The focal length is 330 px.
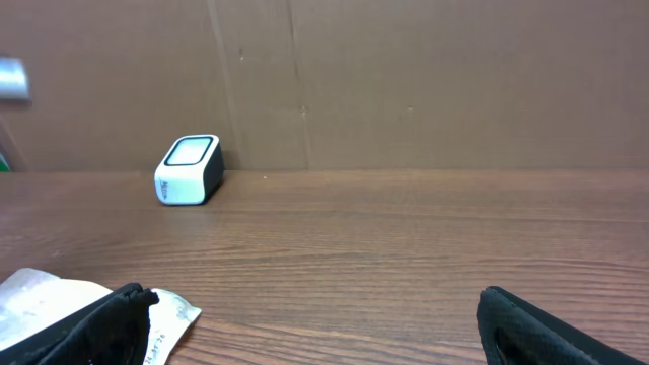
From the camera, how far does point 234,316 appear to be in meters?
0.33

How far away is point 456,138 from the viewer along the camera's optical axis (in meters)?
0.58

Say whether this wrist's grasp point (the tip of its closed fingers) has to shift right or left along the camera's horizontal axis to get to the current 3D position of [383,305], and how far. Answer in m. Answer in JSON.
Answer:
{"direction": "right", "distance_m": 0.062}

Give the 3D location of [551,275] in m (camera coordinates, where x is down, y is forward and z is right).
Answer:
(0.099, 0.343, 0.242)

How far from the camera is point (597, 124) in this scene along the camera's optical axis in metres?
0.53

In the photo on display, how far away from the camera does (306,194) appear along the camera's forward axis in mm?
565

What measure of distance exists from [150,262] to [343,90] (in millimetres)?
407

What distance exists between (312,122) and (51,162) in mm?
698

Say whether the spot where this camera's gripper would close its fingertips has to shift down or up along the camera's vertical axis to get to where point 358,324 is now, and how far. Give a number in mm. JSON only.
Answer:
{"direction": "down", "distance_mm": 100}

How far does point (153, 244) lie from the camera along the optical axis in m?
0.46

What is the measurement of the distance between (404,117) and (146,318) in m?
0.55

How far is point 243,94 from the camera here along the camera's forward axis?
24.68 inches

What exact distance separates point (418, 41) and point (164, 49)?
0.46 m

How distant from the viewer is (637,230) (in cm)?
39.7

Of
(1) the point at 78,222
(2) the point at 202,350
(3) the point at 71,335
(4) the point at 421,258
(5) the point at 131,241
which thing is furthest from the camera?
(1) the point at 78,222

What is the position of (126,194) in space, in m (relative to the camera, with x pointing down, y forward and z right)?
(0.025, 0.633, -0.378)

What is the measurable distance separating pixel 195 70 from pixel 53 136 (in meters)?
0.44

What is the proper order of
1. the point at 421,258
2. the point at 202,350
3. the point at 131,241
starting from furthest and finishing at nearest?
the point at 131,241 > the point at 421,258 > the point at 202,350

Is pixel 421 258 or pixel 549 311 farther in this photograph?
pixel 421 258

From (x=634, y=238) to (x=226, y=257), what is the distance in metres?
0.49

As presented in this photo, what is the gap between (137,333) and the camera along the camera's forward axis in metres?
0.09

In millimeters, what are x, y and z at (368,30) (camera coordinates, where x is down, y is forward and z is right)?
(-245, 535, 77)

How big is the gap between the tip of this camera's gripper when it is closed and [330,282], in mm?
280

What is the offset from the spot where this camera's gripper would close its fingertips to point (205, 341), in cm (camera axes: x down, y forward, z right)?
(11.6, 21.3, -10.9)

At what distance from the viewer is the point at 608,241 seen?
1.253ft

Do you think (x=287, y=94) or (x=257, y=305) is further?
(x=287, y=94)

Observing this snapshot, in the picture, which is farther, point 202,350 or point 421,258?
point 421,258
